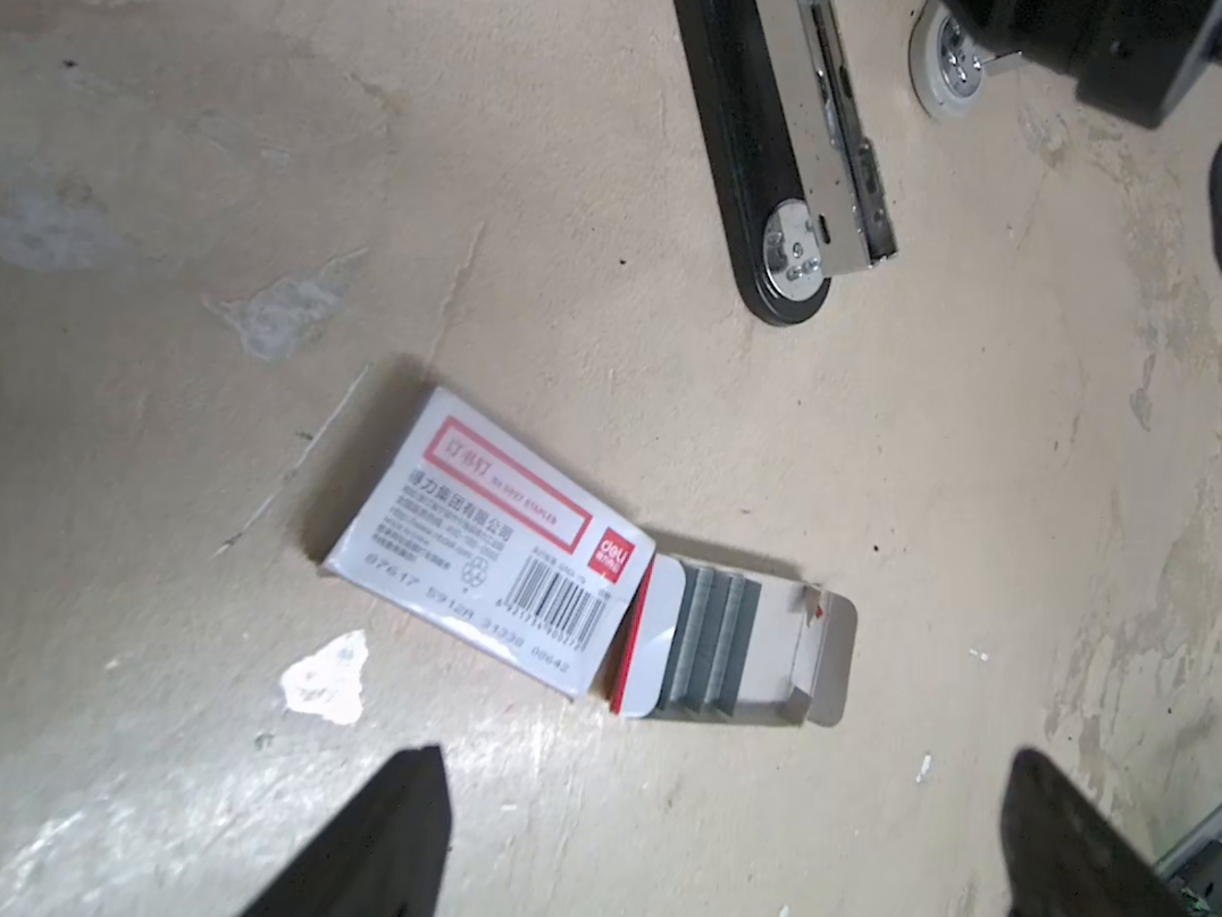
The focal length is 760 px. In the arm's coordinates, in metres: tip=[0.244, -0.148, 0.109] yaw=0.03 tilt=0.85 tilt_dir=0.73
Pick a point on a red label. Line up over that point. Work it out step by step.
Red label: at (614, 547)
Going straight down, the gripper lands at: (438, 633)
Gap right in the image ≈ 0.043 m
Gap up in the image ≈ 0.011 m
Image right, in the arm's axes = (cos(yaw), sin(yaw)) = (cos(0.03), sin(0.03)) = (1.000, 0.030)
Image up, in the arm's axes = (-sin(yaw), cos(yaw)) = (-0.030, 1.000)
Move = gap right × image right + gap up × image up = 0.043 × (1.000, 0.030) + 0.011 × (-0.030, 1.000) = (0.043, 0.012) m
New position = tip + move = (0.244, -0.148) + (0.043, 0.012) = (0.287, -0.136) m
Length of the move = √(0.043² + 0.012²) = 0.045 m
Already lined up (within 0.02 m)? 0.045 ≥ 0.02, so no
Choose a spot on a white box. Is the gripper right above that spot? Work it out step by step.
White box: at (485, 542)
Going straight down, the gripper lands at: (438, 633)
Gap right in the image ≈ 0.009 m
Gap up in the image ≈ 0.016 m
Image right, in the arm's axes = (cos(yaw), sin(yaw)) = (cos(0.03), sin(0.03)) = (1.000, 0.030)
Image up, in the arm's axes = (-sin(yaw), cos(yaw)) = (-0.030, 1.000)
Move = gap right × image right + gap up × image up = 0.009 × (1.000, 0.030) + 0.016 × (-0.030, 1.000) = (0.009, 0.016) m
New position = tip + move = (0.244, -0.148) + (0.009, 0.016) = (0.253, -0.132) m
Length of the move = √(0.009² + 0.016²) = 0.018 m
Lined up (within 0.02 m)? 0.018 < 0.02, so yes
